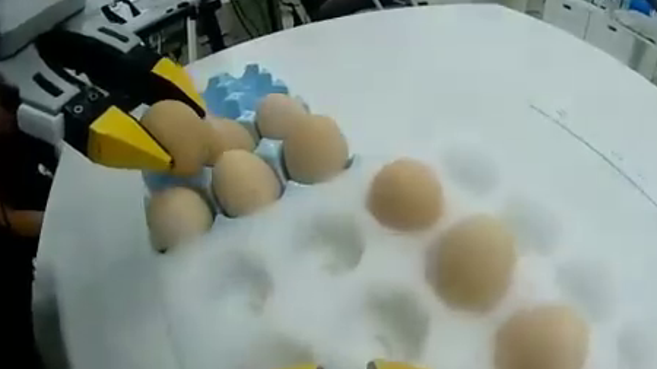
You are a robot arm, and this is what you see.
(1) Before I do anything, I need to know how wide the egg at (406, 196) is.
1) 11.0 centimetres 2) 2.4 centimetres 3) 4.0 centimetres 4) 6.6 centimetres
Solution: 3) 4.0 centimetres
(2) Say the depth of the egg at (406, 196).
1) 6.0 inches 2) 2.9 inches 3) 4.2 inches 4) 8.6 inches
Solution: 1) 6.0 inches
